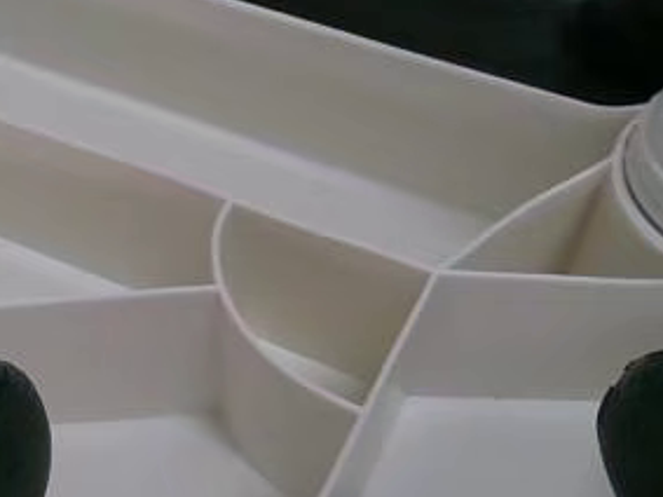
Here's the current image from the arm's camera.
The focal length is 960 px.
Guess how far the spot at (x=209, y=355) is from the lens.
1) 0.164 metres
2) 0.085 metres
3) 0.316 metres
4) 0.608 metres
1) 0.164 metres
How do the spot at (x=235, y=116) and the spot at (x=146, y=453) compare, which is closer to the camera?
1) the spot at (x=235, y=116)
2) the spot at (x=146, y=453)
2) the spot at (x=146, y=453)
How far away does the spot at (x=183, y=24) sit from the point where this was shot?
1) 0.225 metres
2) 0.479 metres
1) 0.225 metres
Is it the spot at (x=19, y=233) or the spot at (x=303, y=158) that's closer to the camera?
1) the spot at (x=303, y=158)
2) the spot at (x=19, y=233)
2) the spot at (x=19, y=233)
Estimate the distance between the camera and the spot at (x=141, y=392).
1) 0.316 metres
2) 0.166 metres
2) 0.166 metres
